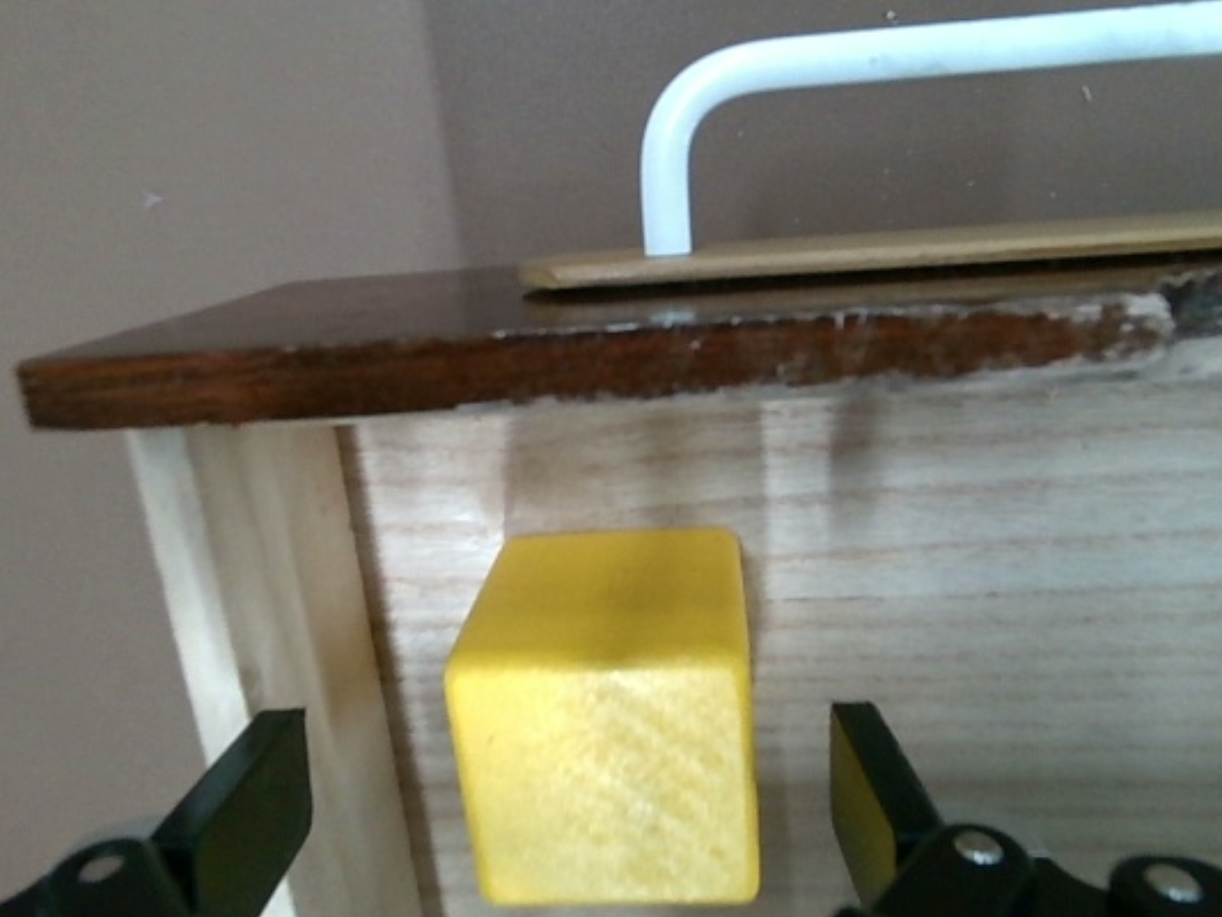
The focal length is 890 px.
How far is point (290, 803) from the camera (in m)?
0.141
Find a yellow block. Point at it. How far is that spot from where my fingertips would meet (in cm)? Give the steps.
Where the fingertips would meet: pixel (570, 721), depth ≈ 16.4 cm
Yellow block: pixel (601, 659), depth ≈ 14.4 cm
Forward = object depth - fingertip depth = 14.4 - 16.4 = -2.0 cm
Right of the fingertips ≈ 0.6 cm
Down from the fingertips ≈ -1.7 cm
Total distance = √(forward² + right² + down²) = √((-2.0)² + 0.6² + (-1.7)²) = 2.7 cm
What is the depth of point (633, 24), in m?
0.259
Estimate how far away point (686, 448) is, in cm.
18.5
